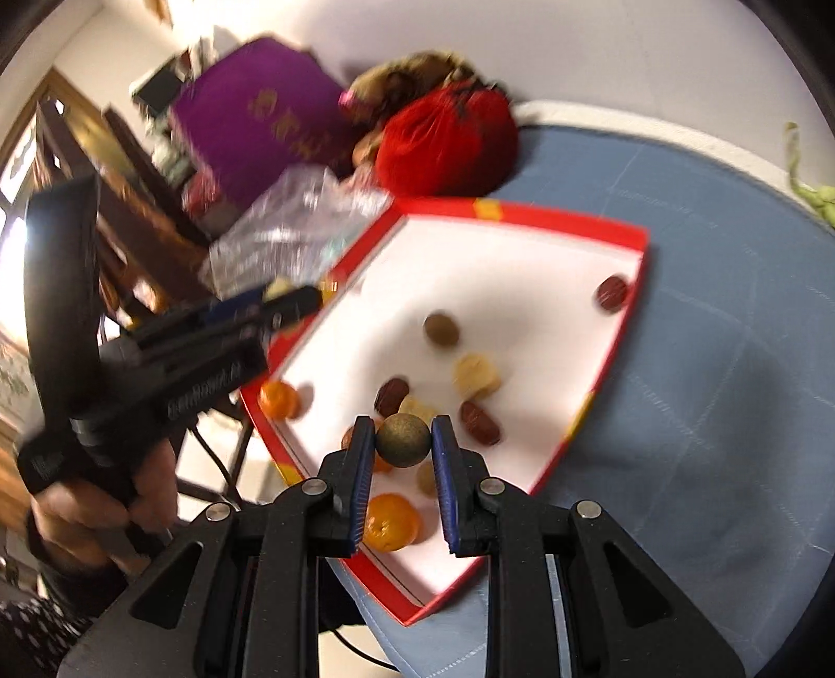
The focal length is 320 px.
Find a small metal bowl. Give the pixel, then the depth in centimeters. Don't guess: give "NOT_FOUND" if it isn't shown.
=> NOT_FOUND
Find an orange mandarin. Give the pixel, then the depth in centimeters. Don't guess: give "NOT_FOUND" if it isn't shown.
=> [390, 523], 14.3 centimetres
